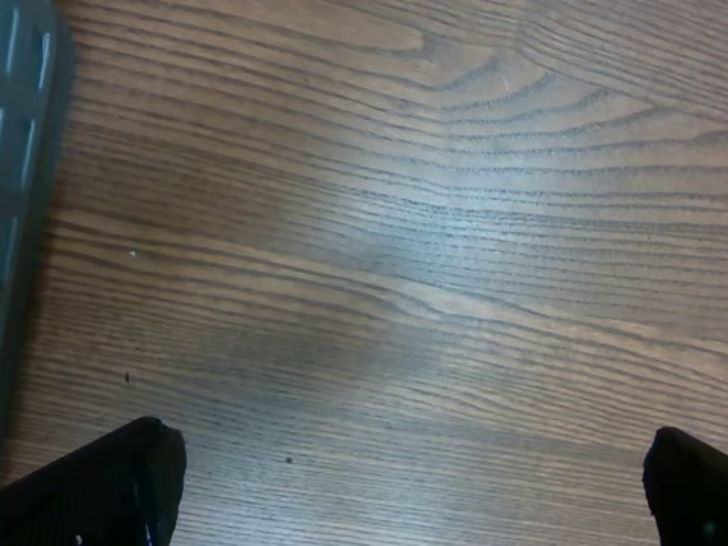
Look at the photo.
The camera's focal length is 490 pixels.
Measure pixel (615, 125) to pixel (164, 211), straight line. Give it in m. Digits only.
0.237

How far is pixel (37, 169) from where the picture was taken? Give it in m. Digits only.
0.214

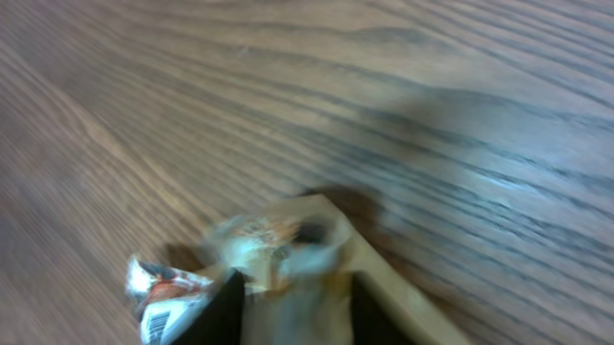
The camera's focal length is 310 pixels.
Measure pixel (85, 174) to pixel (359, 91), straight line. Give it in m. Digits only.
0.172

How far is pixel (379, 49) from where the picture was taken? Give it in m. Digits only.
0.132

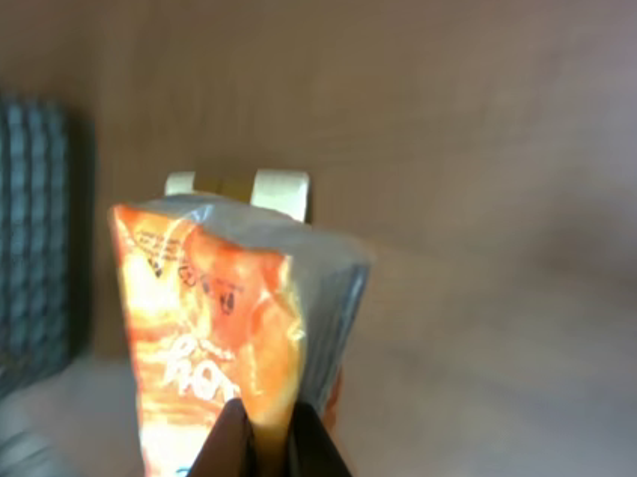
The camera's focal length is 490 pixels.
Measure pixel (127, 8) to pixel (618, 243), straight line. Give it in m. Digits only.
0.524

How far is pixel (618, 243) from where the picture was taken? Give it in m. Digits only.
0.262

